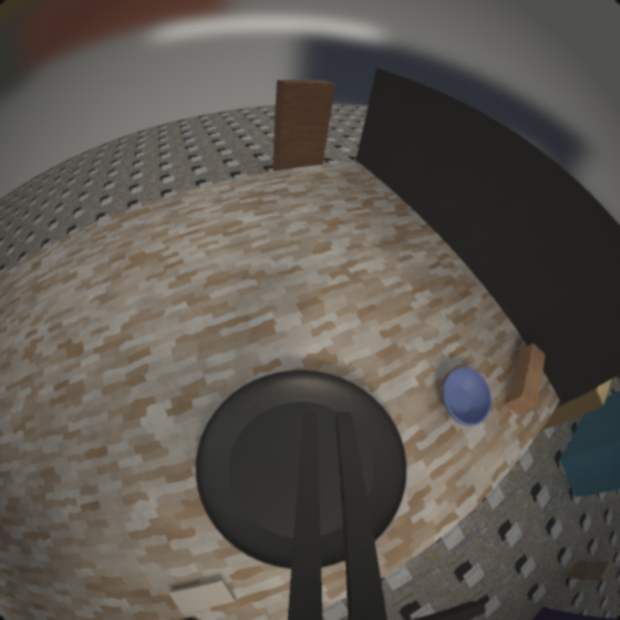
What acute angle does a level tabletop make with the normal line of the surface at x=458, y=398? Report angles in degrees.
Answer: 90
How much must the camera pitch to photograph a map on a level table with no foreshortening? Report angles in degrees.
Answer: 34
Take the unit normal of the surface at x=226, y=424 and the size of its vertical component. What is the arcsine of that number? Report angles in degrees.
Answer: 61
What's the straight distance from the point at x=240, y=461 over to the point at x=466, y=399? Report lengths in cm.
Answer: 35
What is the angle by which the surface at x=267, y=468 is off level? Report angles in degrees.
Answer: 0
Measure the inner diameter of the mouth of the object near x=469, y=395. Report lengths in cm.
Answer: 9
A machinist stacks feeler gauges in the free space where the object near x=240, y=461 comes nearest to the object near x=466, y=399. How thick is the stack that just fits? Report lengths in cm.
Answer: 8
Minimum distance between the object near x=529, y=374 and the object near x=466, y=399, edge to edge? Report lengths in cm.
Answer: 6
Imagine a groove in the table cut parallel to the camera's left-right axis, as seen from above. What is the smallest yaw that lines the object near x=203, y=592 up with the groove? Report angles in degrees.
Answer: 28
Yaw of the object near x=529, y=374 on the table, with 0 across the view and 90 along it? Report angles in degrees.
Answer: 51
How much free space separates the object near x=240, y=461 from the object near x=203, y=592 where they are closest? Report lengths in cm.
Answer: 6
